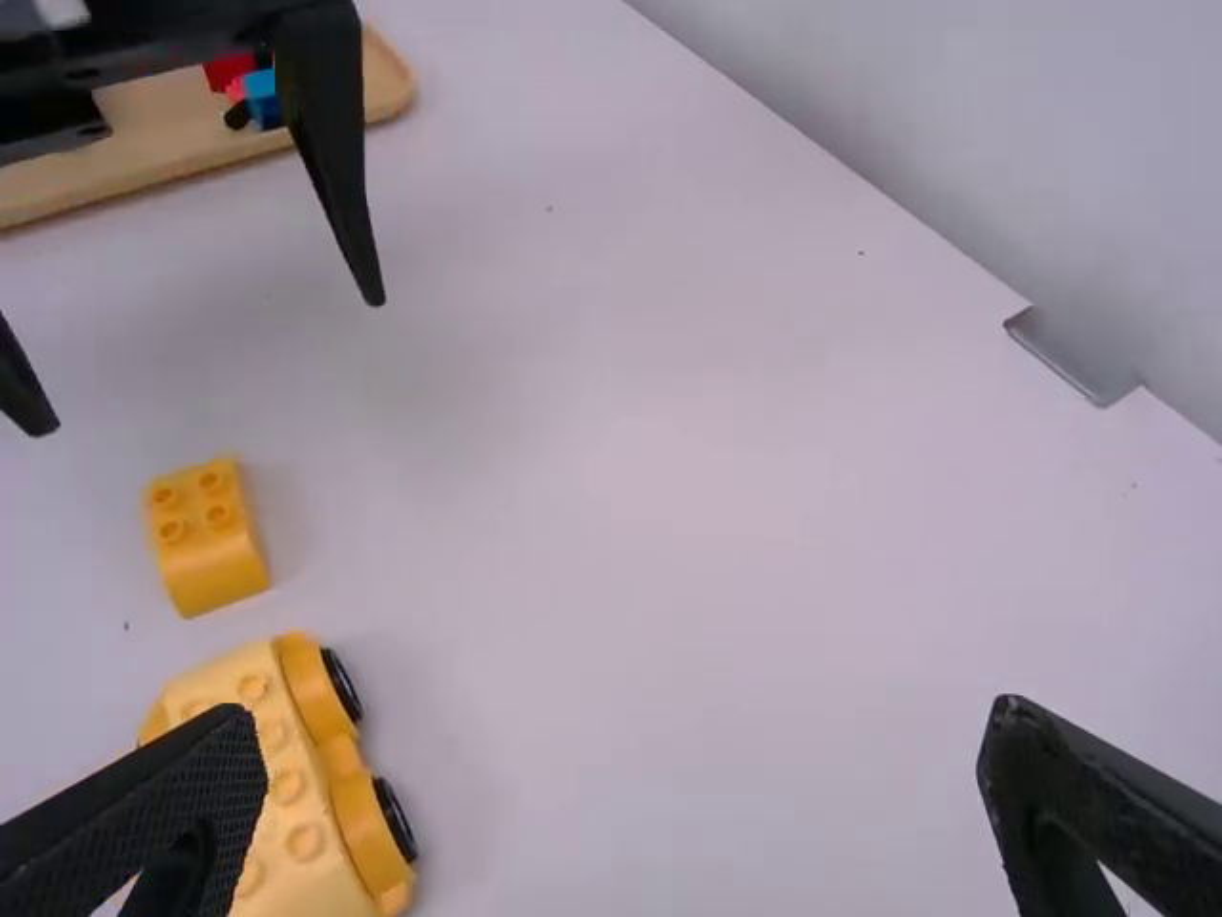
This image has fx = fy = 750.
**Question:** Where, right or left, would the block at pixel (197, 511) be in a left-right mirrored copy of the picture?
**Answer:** right

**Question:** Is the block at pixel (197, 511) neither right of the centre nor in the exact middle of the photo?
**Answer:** yes

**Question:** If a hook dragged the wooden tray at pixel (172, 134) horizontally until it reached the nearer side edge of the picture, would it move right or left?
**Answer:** left

